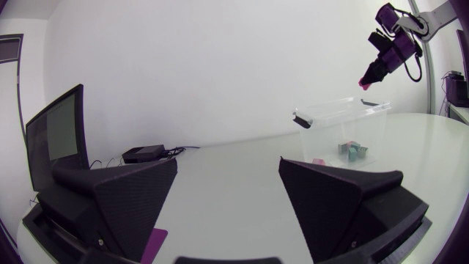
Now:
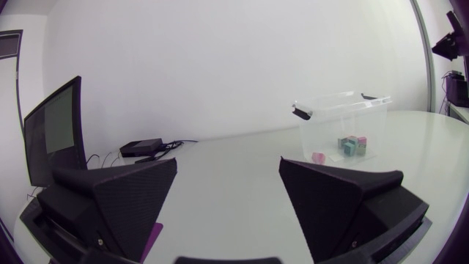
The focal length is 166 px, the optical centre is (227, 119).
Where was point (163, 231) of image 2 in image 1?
[168, 238]
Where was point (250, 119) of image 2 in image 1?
[251, 125]
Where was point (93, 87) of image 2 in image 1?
[95, 93]
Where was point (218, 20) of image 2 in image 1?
[218, 26]
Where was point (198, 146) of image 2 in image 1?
[200, 152]
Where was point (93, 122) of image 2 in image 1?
[95, 128]
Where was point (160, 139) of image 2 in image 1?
[162, 146]
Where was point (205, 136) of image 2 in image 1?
[207, 142]
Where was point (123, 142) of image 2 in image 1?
[125, 148]
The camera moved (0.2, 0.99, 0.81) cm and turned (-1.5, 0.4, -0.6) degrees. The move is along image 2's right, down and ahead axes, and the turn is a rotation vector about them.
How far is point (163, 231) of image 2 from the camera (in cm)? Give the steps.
Match in image 1: (168, 238)
Lens distortion: too large to triangulate
Estimated depth ≈ 27.7 cm
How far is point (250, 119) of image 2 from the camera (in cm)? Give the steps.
Match in image 1: (251, 125)
Lens distortion: small
Corrected for the turn = (251, 125) rotated by (1.5, -0.4, 0.6) degrees = (250, 121)
Parallax in y = 121 - 119 = 2 px, too small to triangulate
Estimated depth ≈ 79.9 cm
